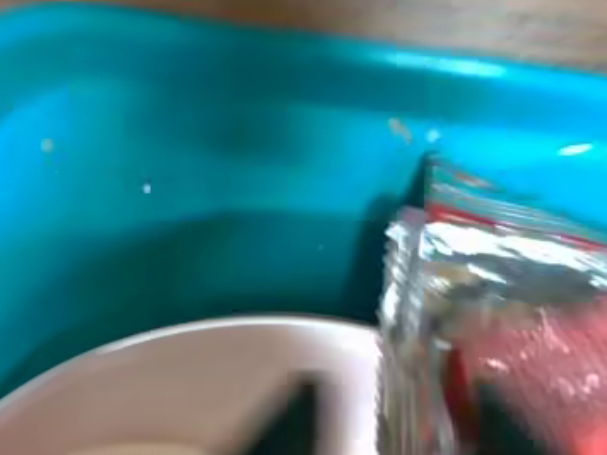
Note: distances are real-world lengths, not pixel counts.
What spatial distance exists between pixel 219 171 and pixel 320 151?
0.081 feet

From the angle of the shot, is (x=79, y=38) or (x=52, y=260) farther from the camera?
(x=52, y=260)

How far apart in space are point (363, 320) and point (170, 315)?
0.049 metres

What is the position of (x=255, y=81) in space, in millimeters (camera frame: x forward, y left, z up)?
(127, 10, 33)

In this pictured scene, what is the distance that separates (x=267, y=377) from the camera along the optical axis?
0.139m

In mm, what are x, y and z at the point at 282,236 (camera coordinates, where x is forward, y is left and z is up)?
(142, 4, -2)

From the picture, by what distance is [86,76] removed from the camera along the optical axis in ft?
0.435

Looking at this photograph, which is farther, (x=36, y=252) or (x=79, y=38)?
(x=36, y=252)

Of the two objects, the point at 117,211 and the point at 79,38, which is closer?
the point at 79,38

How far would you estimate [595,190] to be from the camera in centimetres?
13.5

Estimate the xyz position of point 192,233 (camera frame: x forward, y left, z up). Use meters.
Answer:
(0.143, 0.026, -0.001)

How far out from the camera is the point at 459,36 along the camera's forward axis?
128 mm

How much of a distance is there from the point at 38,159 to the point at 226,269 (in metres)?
0.050

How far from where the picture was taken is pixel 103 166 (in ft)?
0.458

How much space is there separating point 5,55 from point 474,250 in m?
0.108

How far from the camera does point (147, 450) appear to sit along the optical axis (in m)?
0.150

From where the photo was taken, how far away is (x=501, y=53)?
0.128 m

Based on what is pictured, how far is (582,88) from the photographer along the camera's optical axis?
0.116m

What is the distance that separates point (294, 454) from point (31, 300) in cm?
10.5

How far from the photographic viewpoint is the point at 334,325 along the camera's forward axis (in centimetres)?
12.4

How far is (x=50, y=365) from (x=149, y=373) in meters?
0.035
